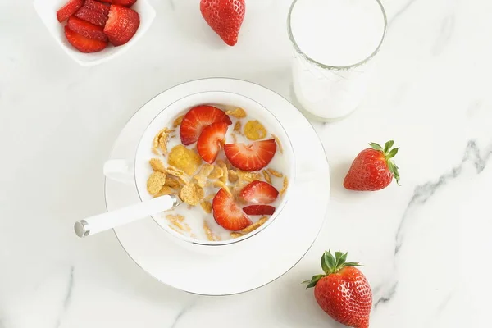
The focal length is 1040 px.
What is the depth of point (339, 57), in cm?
73.0
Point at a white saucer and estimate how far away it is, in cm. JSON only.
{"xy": [251, 250], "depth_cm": 73.4}
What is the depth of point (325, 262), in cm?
73.3
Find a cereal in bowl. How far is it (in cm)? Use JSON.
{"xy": [218, 172], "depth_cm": 73.8}
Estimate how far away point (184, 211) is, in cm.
73.0
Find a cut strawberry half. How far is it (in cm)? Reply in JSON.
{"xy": [251, 154], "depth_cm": 73.9}
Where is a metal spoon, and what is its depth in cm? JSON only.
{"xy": [125, 215], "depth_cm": 66.5}
